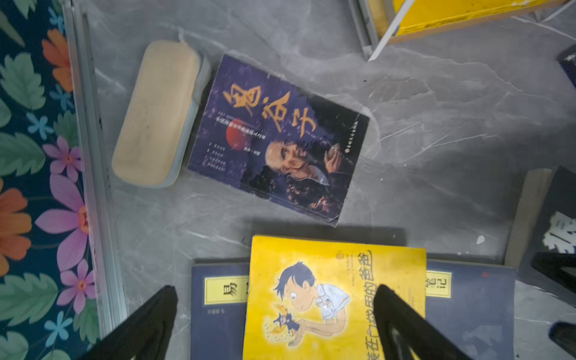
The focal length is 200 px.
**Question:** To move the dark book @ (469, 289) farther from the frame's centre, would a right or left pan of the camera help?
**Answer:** Left.

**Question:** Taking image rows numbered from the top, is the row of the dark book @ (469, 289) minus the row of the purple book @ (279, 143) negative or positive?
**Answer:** Positive.

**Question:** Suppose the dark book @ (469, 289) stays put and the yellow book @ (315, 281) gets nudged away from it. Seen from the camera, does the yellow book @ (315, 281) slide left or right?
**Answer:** Left.

